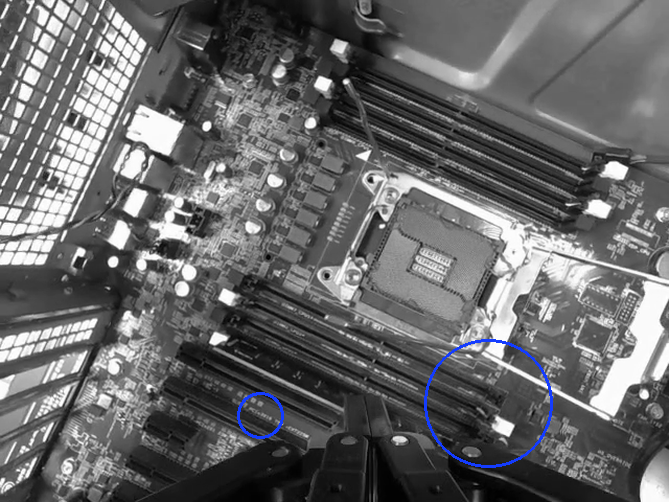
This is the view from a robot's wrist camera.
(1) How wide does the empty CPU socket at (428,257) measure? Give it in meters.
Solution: 0.057
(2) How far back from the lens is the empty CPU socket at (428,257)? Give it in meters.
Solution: 0.216
